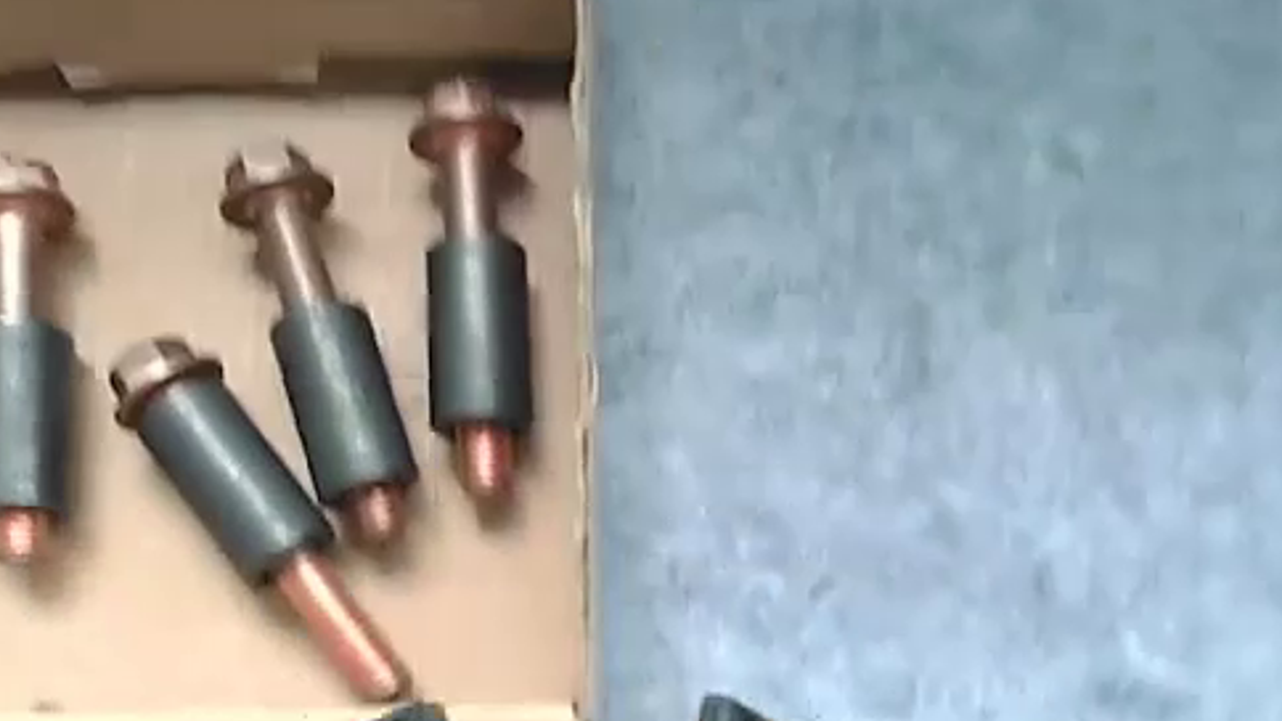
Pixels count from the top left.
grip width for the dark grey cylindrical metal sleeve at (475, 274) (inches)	0.7
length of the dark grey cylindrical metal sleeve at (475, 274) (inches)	1.3
